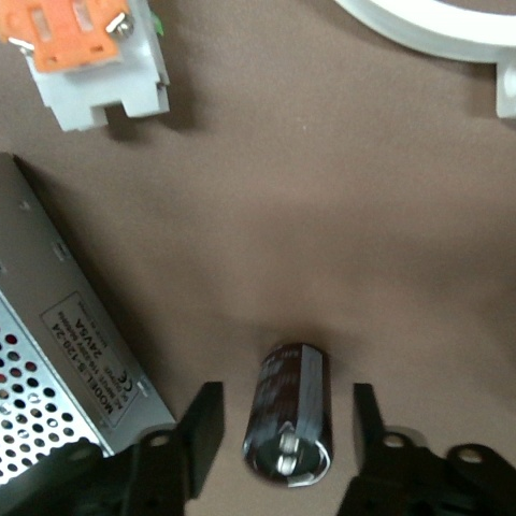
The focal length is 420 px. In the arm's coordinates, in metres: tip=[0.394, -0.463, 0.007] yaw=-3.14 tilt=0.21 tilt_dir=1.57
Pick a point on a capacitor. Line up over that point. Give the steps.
Capacitor: at (288, 414)
Going straight down, the gripper lands at: (286, 420)
Error right in the picture ≈ 0.003 m
Error up in the picture ≈ 0.023 m
Picture right, in the arm's axes = (cos(yaw), sin(yaw)) = (cos(-3.14), sin(-3.14)) = (-1.000, -0.002)
Picture up, in the arm's axes = (-sin(yaw), cos(yaw)) = (0.002, -1.000)
Move = error right × picture right + error up × picture up = 0.003 × (-1.000, -0.002) + 0.023 × (0.002, -1.000) = (-0.003, -0.023) m
Goal = tip + move = (0.394, -0.463) + (-0.003, -0.023) = (0.391, -0.486) m
Length of the move = √((-0.003)² + (-0.023)²) = 0.023 m
Lined up already (within 0.02 m)? 0.023 ≥ 0.02, so no
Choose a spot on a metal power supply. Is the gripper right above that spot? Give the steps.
Metal power supply: at (30, 344)
Going straight down, the gripper lands at: (286, 420)
Error right in the picture ≈ -0.077 m
Error up in the picture ≈ 0.047 m
Picture right, in the arm's axes = (cos(yaw), sin(yaw)) = (cos(-3.14), sin(-3.14)) = (-1.000, -0.002)
Picture up, in the arm's axes = (-sin(yaw), cos(yaw)) = (0.002, -1.000)
Move = error right × picture right + error up × picture up = -0.077 × (-1.000, -0.002) + 0.047 × (0.002, -1.000) = (0.077, -0.047) m
Goal = tip + move = (0.394, -0.463) + (0.077, -0.047) = (0.471, -0.510) m
Length of the move = √(0.077² + (-0.047)²) = 0.090 m
Lined up (within 0.02 m)? 0.090 ≥ 0.02, so no
